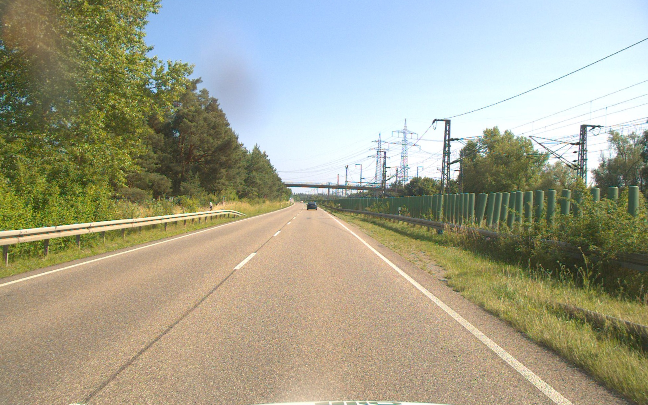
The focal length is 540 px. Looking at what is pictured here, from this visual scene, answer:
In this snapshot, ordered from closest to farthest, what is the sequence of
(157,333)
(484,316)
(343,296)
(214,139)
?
(157,333), (484,316), (343,296), (214,139)

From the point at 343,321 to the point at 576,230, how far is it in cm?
669

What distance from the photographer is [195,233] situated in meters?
25.3

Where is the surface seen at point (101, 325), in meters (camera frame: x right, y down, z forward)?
(-2.79, 1.48, 6.69)

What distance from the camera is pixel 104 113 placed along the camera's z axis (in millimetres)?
30868

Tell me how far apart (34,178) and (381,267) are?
11.6 metres

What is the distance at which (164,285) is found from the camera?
32.5 feet

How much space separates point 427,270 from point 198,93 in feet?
221

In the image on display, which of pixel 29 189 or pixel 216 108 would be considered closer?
pixel 29 189

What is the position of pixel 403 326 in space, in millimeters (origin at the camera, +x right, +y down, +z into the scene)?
(913, 1499, 6752)

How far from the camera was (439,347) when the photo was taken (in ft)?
19.0

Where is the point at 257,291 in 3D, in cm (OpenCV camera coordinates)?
(-122, 148, 920)

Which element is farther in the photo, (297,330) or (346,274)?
(346,274)

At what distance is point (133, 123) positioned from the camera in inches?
1263

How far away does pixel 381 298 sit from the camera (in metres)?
8.66

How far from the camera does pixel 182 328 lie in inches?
258

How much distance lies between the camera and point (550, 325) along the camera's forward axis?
6.41 meters

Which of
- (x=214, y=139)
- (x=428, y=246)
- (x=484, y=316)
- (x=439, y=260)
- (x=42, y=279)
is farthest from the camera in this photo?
(x=214, y=139)

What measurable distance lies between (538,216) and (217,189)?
6434 cm

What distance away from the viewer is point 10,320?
22.6 feet

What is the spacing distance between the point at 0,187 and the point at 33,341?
11.3m

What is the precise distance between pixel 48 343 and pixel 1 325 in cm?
136

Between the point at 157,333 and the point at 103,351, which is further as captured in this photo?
the point at 157,333
